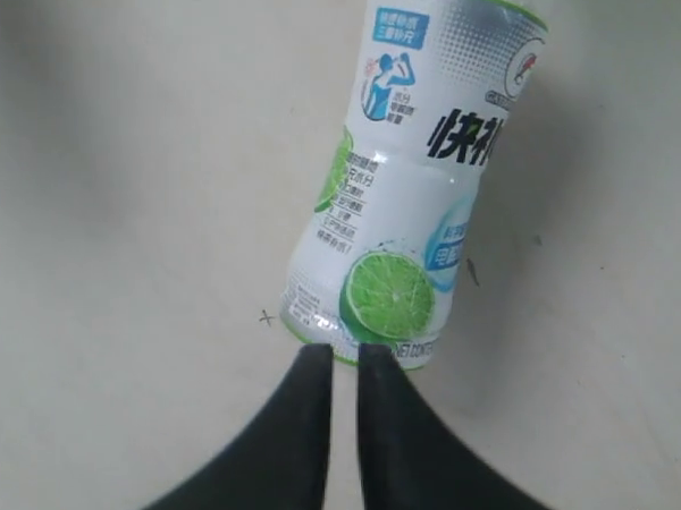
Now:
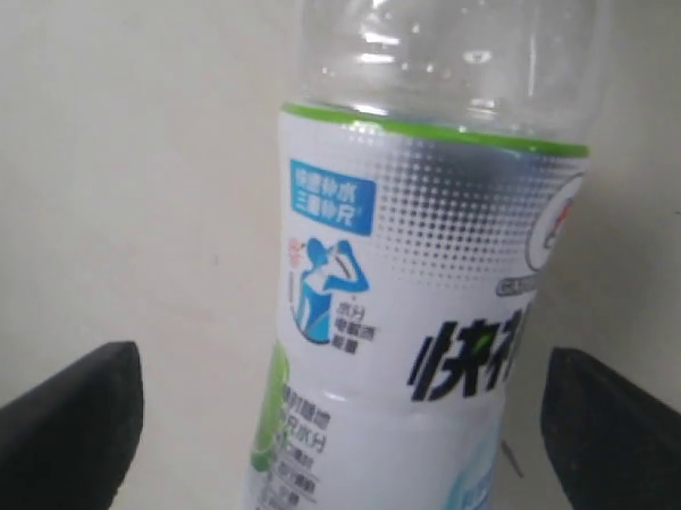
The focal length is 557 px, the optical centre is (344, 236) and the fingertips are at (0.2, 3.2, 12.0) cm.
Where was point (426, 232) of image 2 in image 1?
[453, 49]
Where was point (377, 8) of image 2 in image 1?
out of view
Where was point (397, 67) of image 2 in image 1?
out of view
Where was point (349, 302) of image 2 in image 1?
[401, 91]
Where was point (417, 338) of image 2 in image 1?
[437, 116]
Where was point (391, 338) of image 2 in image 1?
[422, 114]
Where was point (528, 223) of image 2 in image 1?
[508, 57]
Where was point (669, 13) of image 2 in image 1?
out of view
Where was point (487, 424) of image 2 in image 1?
[467, 189]
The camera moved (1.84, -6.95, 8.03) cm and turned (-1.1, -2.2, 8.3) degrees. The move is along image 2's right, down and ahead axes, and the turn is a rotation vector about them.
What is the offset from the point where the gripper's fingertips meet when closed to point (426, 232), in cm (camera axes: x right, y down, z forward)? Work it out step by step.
In image 1: (453, 49)
Lens distortion: small
Corrected for the turn = (453, 49) rotated by (1.1, 2.2, -8.3) degrees = (447, 20)
Shift in y = 20 - 232 = -212 px
Pixels from centre = 20 - 236 = -216 px
Depth = (focal length × move down - pixels from centre × move ahead) / shift = (557 × (-6.95) - (-216) × 8.03) / (-212) = (-3871.15 - (-1734.48)) / (-212) = -2136.67 / (-212) = 10.1 cm
Right of the camera = (x - centre x) × depth / focal length = (426 - 344) × 10.1 / 557 = 1.5 cm
Down from the camera = (y - centre y) × depth / focal length = (232 - 236) × 10.1 / 557 = -0.1 cm
Offset = (right, down, depth) - fingertips = (1.5, -0.1, 10.1) - (0.2, 3.2, 12.0) = (1.3, -3.3, -1.9) cm
Between the fingers? no
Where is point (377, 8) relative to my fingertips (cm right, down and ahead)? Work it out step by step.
In image 1: out of view, so can't triangulate
Depth ≈ 10.6 cm
Right of the camera = (x - centre x) × depth / focal length = (377 - 344) × 10.6 / 557 = 0.6 cm
Down from the camera = (y - centre y) × depth / focal length = (8 - 236) × 10.6 / 557 = -4.3 cm
Offset = (right, down, depth) - fingertips = (0.6, -4.3, 10.6) - (0.2, 3.2, 12.0) = (0.4, -7.5, -1.4) cm
Between the fingers? no
